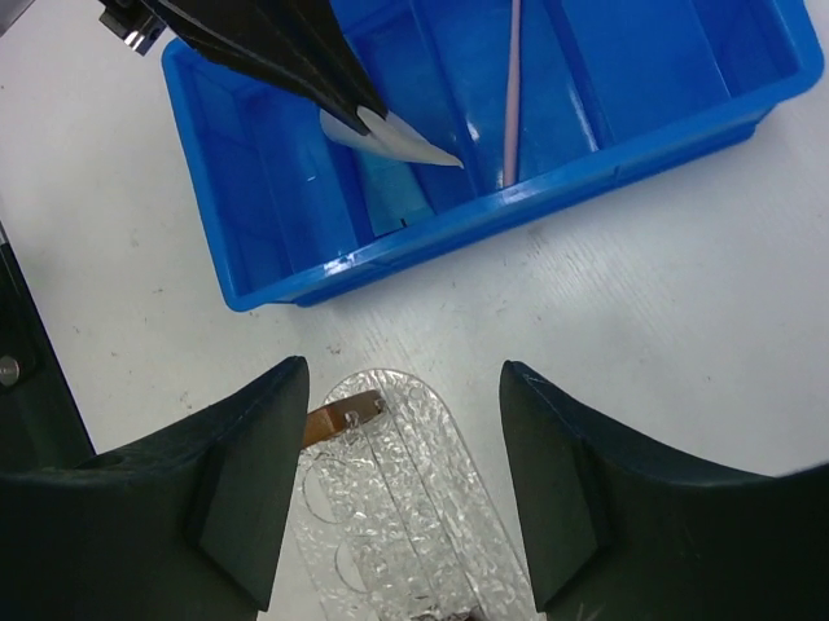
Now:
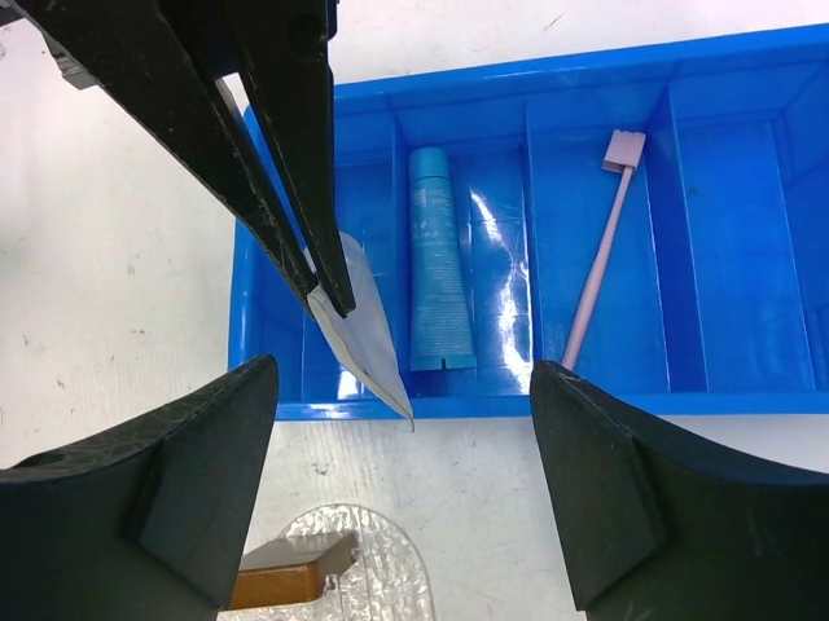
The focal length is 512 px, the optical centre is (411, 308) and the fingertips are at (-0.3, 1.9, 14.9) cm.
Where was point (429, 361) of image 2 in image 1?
[390, 223]
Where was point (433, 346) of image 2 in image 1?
[389, 209]
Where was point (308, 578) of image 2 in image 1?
[329, 417]
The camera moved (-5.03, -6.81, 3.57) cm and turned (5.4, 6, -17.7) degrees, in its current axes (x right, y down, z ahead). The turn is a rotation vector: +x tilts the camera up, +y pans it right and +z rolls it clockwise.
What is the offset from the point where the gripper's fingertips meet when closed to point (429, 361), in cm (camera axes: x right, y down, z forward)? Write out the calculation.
Same point in image 1: (390, 223)
Lens distortion: small
With the camera's turn undone = (390, 223) rotated by (-5.4, -6, 17.7) degrees = (357, 260)
Shift in y = 260 - 361 = -101 px
Pixels from centre = 260 - 308 = -48 px
Depth = (focal length * move down - pixels from centre * move ahead) / shift = (512 * (-6.81) - (-48) * 3.57) / (-101) = (-3486.72 - (-171.36)) / (-101) = -3315.36 / (-101) = 32.8 cm
Right of the camera = (x - centre x) * depth / focal length = (429 - 411) * 32.8 / 512 = 1.2 cm
Down from the camera = (y - centre y) * depth / focal length = (361 - 308) * 32.8 / 512 = 3.4 cm
From the fingertips = (right, down, depth) - fingertips = (1.2, 3.4, 32.8) - (-0.3, 1.9, 14.9) = (1.5, 1.5, 17.9) cm
Between the fingers? no
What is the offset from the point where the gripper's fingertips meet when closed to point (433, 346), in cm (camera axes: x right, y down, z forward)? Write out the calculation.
Same point in image 1: (389, 209)
Lens distortion: small
With the camera's turn undone = (389, 209) rotated by (-5.4, -6, 17.7) degrees = (360, 247)
Shift in y = 247 - 346 = -99 px
Pixels from centre = 247 - 308 = -61 px
Depth = (focal length * move down - pixels from centre * move ahead) / shift = (512 * (-6.81) - (-61) * 3.57) / (-99) = (-3486.72 - (-217.77)) / (-99) = -3268.95 / (-99) = 33.0 cm
Right of the camera = (x - centre x) * depth / focal length = (433 - 411) * 33.0 / 512 = 1.4 cm
Down from the camera = (y - centre y) * depth / focal length = (346 - 308) * 33.0 / 512 = 2.4 cm
From the fingertips = (right, down, depth) - fingertips = (1.4, 2.4, 33.0) - (-0.3, 1.9, 14.9) = (1.7, 0.5, 18.1) cm
Between the fingers? no
